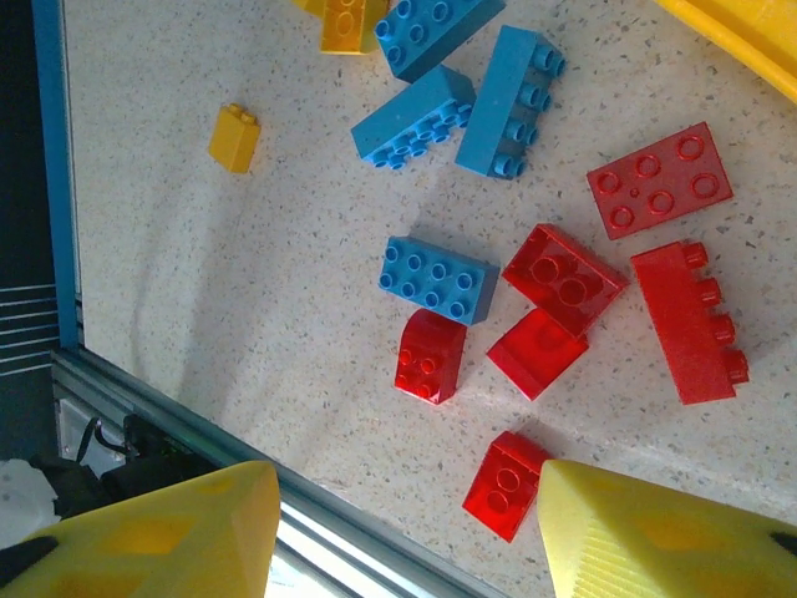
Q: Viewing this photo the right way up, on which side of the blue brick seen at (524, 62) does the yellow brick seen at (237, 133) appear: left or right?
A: Left.
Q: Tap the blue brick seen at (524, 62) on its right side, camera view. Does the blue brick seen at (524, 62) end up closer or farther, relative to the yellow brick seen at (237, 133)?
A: Closer.
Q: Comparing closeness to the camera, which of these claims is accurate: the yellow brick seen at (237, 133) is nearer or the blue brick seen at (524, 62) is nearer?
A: The blue brick is nearer.
